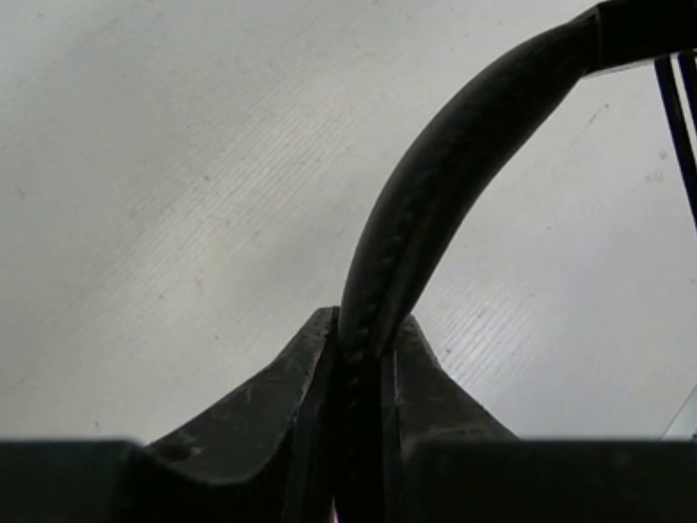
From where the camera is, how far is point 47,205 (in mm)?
350

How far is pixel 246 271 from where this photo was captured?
36.6 cm

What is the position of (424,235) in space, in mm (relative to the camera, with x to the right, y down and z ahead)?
(13, -4, 114)

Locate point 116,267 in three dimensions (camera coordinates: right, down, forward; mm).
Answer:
(-115, 3, 353)

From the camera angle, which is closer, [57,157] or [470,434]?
[470,434]

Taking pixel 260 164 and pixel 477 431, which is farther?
pixel 260 164

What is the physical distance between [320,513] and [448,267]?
0.309 meters

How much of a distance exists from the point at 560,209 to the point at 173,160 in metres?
0.222

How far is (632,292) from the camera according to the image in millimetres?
411

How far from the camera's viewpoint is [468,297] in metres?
0.390

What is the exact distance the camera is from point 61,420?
339mm

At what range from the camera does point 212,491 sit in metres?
0.044

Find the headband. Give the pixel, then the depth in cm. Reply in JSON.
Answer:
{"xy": [441, 173], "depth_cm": 11.5}

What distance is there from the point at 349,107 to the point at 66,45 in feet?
0.488

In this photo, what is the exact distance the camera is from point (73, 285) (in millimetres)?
348

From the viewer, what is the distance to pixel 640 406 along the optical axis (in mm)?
403

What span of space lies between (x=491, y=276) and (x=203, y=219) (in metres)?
0.161
